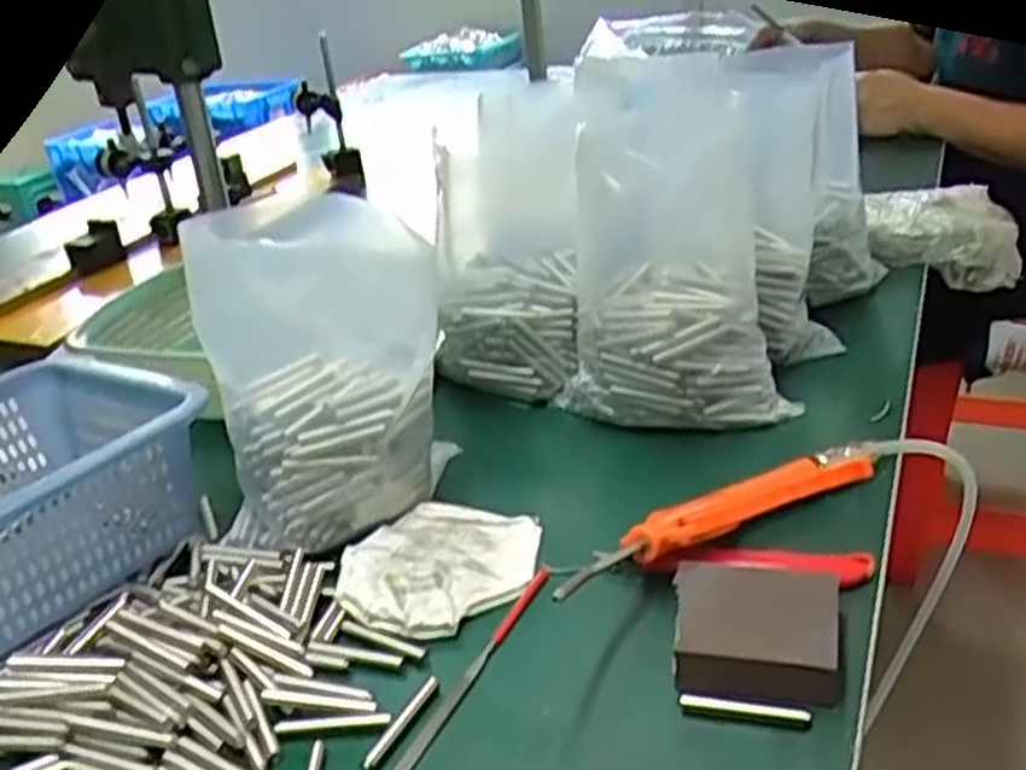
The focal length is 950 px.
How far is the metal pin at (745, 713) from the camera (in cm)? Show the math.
Edges: (678, 702), (812, 720)
Physical size ≈ 6.2 cm
Size in pixels = √((812 - 678)² + (720 - 702)²) = 135 px
Depth = focal length · physical size / size in pixels = 950 · 6.2 / 135 = 43.6 cm
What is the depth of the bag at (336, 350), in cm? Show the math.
Edges: (281, 198), (336, 547)
Physical size ≈ 21.6 cm
Size in pixels = √((336 - 281)² + (547 - 198)²) = 353 px
Depth = focal length · physical size / size in pixels = 950 · 21.6 / 353 = 58.1 cm
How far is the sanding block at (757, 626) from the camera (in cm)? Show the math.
Edges: (673, 634), (841, 634)
Physical size ≈ 8.4 cm
Size in pixels = 841 - 673 = 168 px
Depth = focal length · physical size / size in pixels = 950 · 8.4 / 168 = 47.5 cm
